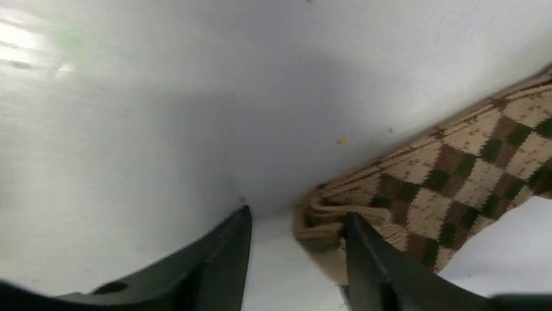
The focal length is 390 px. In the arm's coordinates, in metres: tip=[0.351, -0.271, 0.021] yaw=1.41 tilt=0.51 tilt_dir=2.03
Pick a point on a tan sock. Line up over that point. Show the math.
Tan sock: at (546, 136)
Where the gripper would land: (288, 204)
Offset right in the picture ≈ 0.124 m
Offset up in the picture ≈ 0.012 m
Picture right, in the arm's axes = (cos(yaw), sin(yaw)) = (cos(1.41), sin(1.41)) = (0.160, 0.987)
Picture up, in the arm's axes = (-sin(yaw), cos(yaw)) = (-0.987, 0.160)
Move = offset right × picture right + offset up × picture up = 0.124 × (0.160, 0.987) + 0.012 × (-0.987, 0.160) = (0.008, 0.124) m
Goal = tip + move = (0.351, -0.271) + (0.008, 0.124) = (0.359, -0.147) m
Distance to move = √(0.008² + 0.124²) = 0.124 m
Lined up already (within 0.02 m)? 0.124 ≥ 0.02, so no
